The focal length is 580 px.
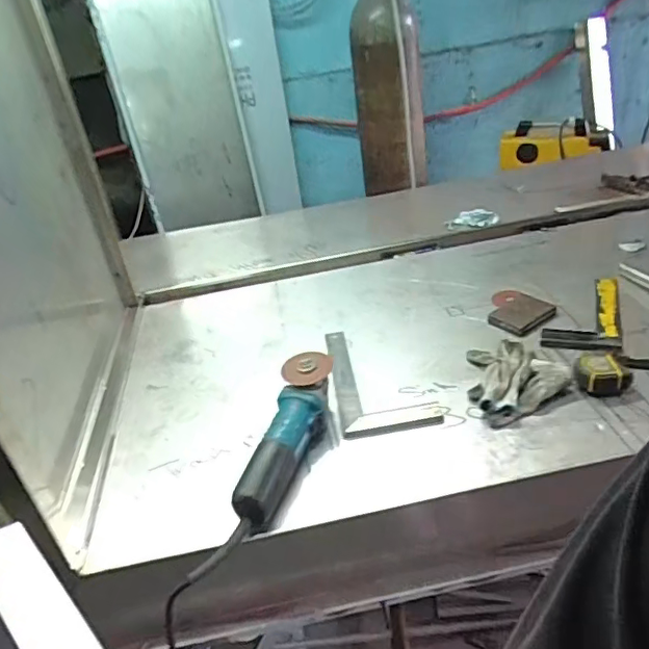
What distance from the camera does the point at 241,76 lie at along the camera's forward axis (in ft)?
6.45

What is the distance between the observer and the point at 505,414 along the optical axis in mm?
830

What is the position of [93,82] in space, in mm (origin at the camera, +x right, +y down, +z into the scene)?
(-780, -815, 1955)

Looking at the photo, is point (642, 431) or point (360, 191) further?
point (360, 191)

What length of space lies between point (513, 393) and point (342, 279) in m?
0.53

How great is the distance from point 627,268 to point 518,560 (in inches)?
22.47

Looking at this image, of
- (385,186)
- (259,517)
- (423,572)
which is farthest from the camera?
(385,186)

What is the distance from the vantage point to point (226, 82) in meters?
1.97

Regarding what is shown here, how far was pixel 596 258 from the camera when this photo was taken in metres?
1.19

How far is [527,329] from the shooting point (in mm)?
1023

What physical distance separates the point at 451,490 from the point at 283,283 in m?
0.66

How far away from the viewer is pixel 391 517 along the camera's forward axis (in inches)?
30.19

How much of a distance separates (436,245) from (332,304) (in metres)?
0.31

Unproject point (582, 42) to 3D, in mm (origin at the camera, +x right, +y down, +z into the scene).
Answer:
(873, -953, 1957)

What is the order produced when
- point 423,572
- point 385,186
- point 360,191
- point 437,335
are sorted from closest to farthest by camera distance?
point 423,572 → point 437,335 → point 385,186 → point 360,191

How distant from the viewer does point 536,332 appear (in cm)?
100.3

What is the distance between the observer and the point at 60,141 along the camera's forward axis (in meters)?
1.07

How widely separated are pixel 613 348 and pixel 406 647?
867 mm

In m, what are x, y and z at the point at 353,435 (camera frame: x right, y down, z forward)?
(0.042, 0.164, 0.859)

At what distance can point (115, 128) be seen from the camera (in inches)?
80.46

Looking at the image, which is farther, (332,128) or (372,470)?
(332,128)

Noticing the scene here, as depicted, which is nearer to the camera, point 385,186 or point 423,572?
point 423,572

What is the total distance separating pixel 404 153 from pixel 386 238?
0.43m
